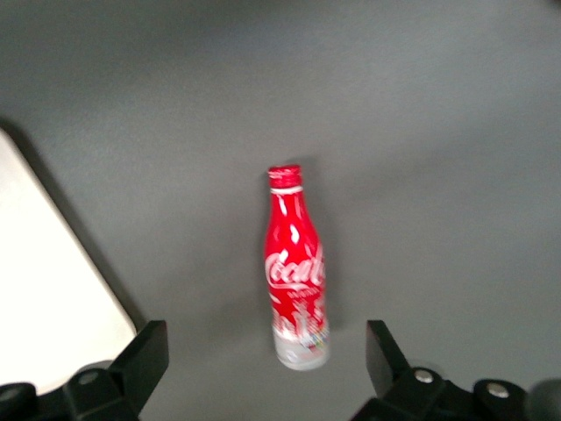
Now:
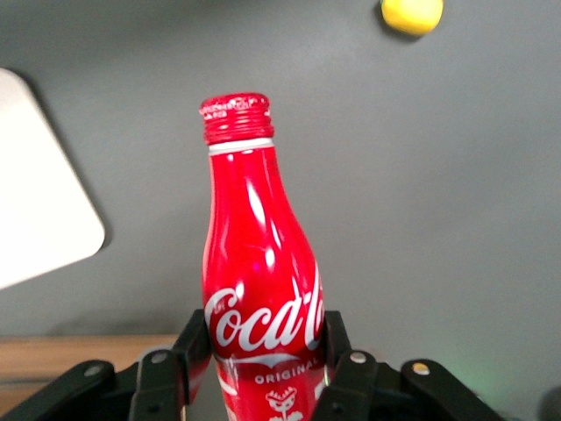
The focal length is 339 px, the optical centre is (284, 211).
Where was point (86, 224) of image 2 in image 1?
[109, 333]
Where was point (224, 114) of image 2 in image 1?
moved
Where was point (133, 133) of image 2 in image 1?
[167, 194]
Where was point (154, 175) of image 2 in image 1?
[203, 253]
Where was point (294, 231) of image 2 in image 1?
moved
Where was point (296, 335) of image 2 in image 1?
moved
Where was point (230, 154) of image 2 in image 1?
moved
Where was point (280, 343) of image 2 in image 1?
moved
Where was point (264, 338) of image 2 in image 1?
moved
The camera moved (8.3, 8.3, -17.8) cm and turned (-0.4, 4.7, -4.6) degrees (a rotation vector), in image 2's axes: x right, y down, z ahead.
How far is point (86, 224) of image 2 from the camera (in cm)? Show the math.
Same point in image 1: (109, 333)
Lens distortion: small
With the camera's turn undone = (109, 333) rotated by (0.4, -4.7, 4.6) degrees = (63, 320)
Parallax in y = 320 - 224 = 96 px
Pixels from centre = 320 - 211 = 109 px
Depth = (focal length * move down - pixels from centre * move ahead) / parallax = (339 * 8.3 - 109 * (-17.8)) / 96 = (2813.7 - (-1940.2)) / 96 = 4753.9 / 96 = 49.5 cm
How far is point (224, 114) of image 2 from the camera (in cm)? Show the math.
Same point in image 1: it moved, so can't triangulate
Estimated depth: about 12.3 cm
